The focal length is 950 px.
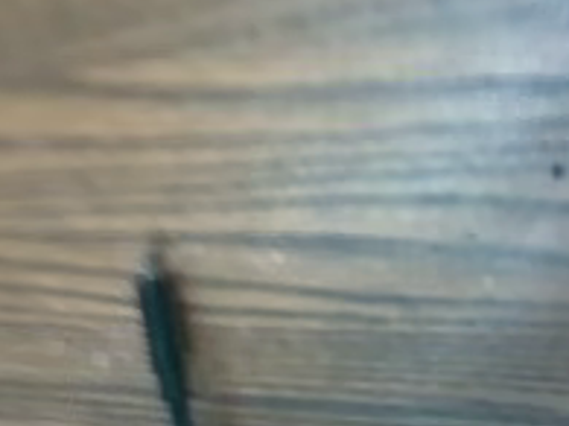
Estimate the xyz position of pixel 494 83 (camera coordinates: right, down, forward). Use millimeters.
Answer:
(37, -24, 191)

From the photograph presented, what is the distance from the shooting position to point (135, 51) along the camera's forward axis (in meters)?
0.21

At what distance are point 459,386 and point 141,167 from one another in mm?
80

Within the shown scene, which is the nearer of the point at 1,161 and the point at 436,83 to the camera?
the point at 436,83

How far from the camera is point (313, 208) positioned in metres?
0.20

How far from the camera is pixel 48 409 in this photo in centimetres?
22.1

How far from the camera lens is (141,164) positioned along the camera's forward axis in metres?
0.21

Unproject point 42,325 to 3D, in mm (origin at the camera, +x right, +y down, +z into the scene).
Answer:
(-58, 27, 220)

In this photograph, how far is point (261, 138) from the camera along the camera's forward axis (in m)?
0.20

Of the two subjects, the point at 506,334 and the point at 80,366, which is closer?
the point at 506,334

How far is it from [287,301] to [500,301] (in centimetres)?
4.1

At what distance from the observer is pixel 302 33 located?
20.1 centimetres

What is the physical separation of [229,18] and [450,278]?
0.07 metres

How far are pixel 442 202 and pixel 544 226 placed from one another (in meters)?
0.02

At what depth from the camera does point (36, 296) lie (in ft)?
0.72

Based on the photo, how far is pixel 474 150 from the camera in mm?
193

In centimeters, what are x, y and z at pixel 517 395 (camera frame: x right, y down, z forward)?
(4.3, 3.5, 19.2)

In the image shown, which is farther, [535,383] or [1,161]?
[1,161]

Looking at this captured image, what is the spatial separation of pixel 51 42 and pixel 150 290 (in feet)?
0.20

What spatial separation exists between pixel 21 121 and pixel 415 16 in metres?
0.09

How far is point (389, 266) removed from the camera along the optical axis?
0.649ft
